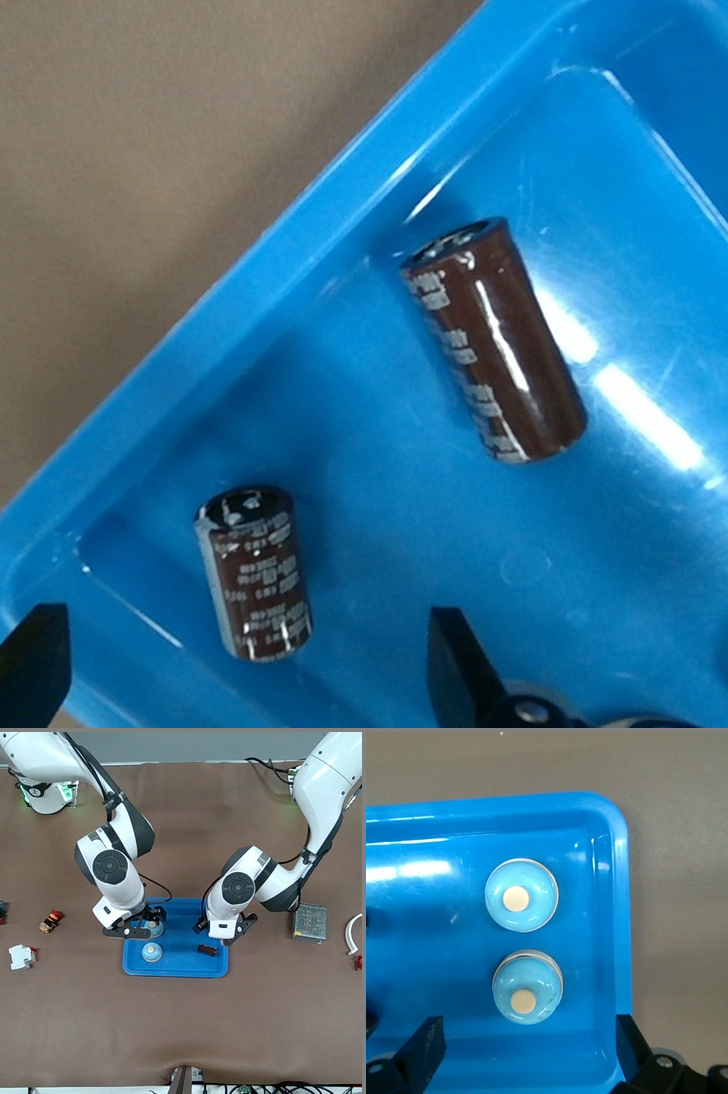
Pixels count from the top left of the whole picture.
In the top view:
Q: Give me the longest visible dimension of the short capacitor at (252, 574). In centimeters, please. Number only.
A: 5.3
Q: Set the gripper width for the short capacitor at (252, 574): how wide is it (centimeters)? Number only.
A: 2.7
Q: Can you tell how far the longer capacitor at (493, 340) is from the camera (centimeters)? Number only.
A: 16.1
